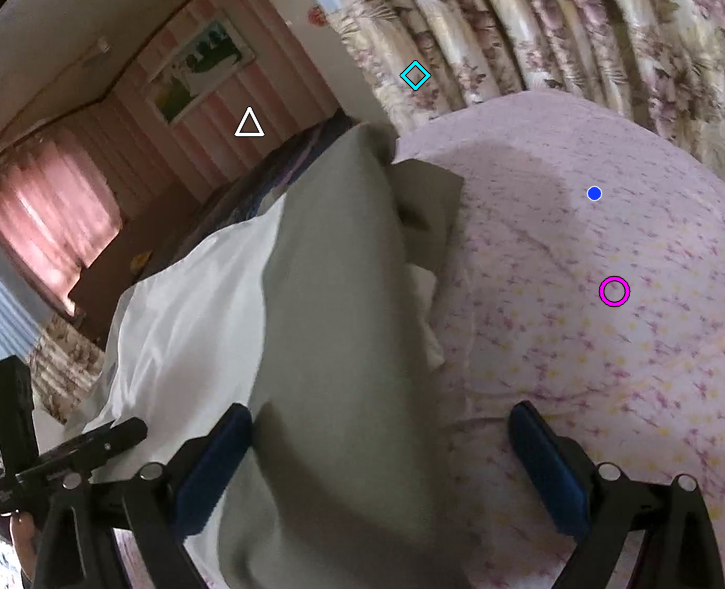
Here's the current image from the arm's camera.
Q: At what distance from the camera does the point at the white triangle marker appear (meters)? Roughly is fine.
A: 2.9 m
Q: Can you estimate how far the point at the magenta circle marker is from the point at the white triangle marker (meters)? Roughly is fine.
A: 3.5 m
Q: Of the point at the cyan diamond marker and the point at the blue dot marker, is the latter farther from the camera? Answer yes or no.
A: no
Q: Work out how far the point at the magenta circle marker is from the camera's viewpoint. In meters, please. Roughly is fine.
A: 0.1 m
